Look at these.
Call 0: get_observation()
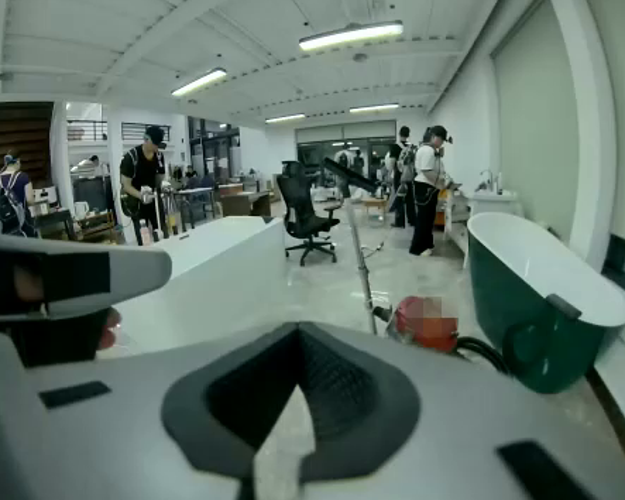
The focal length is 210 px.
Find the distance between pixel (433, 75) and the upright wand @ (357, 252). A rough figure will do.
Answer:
4.7 meters
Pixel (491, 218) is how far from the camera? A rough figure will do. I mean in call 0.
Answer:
1.4 meters
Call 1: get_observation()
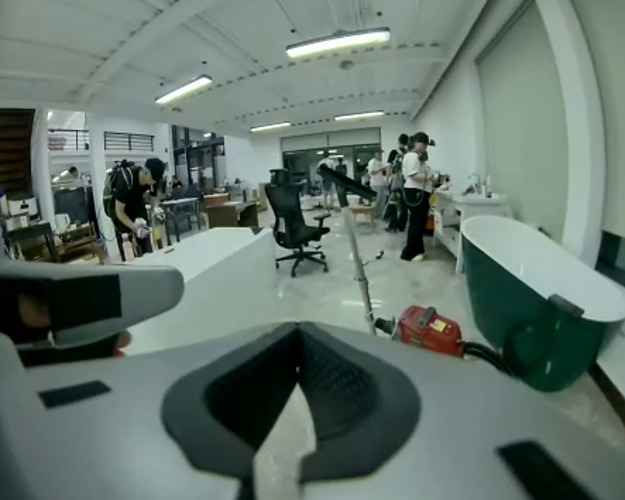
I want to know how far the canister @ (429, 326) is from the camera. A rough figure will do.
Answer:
0.8 meters
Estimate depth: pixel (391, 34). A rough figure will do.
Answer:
1.8 meters
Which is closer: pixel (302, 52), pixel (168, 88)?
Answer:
pixel (302, 52)
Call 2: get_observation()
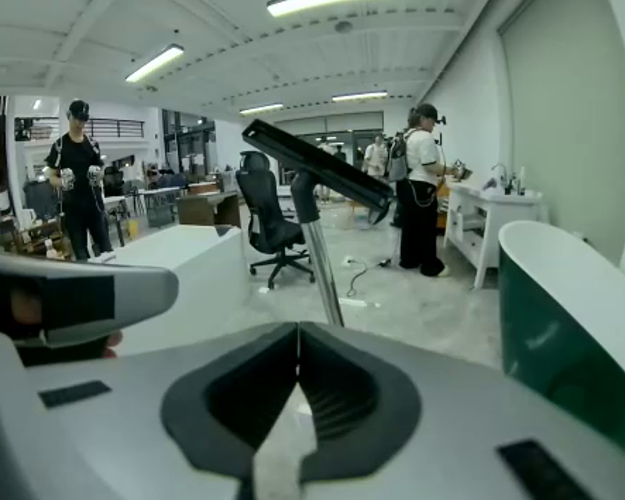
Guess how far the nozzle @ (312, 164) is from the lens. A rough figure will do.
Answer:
0.3 meters
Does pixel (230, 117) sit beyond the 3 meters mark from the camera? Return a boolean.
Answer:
true
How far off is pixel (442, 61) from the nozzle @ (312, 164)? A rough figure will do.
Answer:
4.2 meters
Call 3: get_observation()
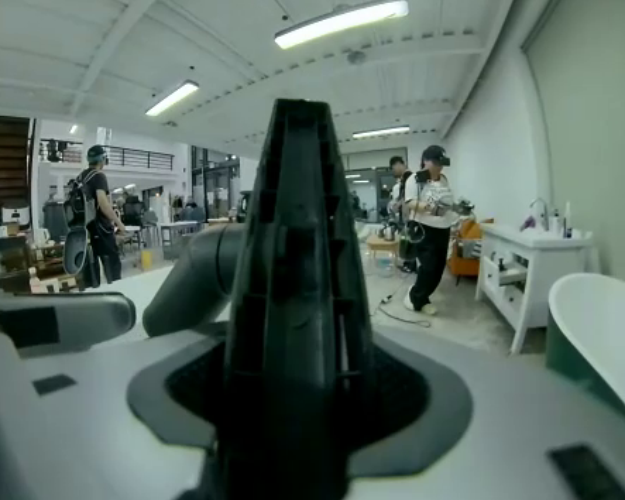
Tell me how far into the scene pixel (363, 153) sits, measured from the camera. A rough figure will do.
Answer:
4.6 meters
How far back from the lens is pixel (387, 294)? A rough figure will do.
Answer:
2.4 meters
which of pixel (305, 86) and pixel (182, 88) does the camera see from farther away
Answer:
pixel (305, 86)
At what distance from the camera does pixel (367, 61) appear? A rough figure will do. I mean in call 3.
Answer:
1.9 meters
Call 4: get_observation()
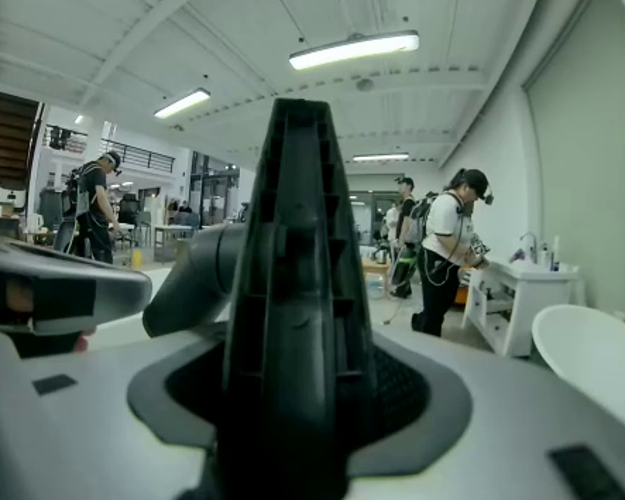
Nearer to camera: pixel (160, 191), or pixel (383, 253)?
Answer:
pixel (383, 253)
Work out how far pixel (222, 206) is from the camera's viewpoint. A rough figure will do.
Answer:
4.8 meters
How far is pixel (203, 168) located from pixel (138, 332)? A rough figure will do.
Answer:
4.8 meters
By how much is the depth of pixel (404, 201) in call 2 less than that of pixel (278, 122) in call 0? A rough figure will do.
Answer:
2.9 meters
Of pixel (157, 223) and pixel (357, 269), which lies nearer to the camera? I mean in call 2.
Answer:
pixel (357, 269)
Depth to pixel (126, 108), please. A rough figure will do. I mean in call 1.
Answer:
2.8 meters
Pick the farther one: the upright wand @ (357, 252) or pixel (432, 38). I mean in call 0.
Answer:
pixel (432, 38)
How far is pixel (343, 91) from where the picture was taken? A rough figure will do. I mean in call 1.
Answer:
3.9 meters
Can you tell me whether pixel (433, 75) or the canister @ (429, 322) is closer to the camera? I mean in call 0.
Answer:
the canister @ (429, 322)
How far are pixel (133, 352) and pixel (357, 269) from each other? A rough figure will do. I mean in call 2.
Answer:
1.8 meters
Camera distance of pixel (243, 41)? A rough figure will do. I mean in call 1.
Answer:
1.8 meters
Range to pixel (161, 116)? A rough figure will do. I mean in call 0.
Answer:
4.0 meters
